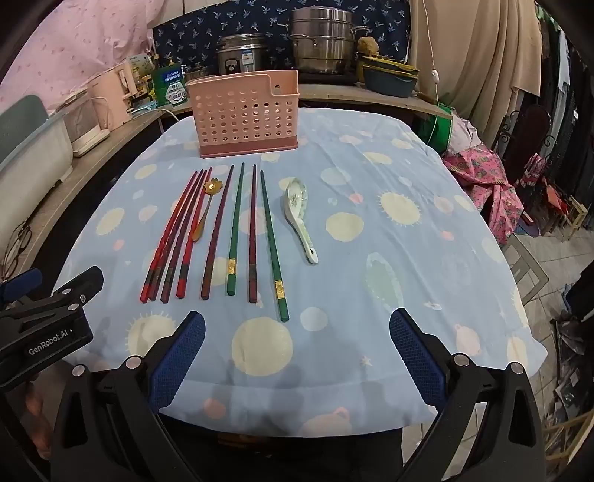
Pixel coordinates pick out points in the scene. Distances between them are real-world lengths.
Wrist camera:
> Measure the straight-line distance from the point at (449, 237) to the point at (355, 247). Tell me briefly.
I get 14.0 centimeters.
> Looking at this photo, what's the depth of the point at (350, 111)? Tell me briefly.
57.7 centimeters.
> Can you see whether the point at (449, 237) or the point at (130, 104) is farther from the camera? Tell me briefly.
The point at (130, 104).
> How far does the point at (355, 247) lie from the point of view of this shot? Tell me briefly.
I'd estimate 24.9 centimeters.
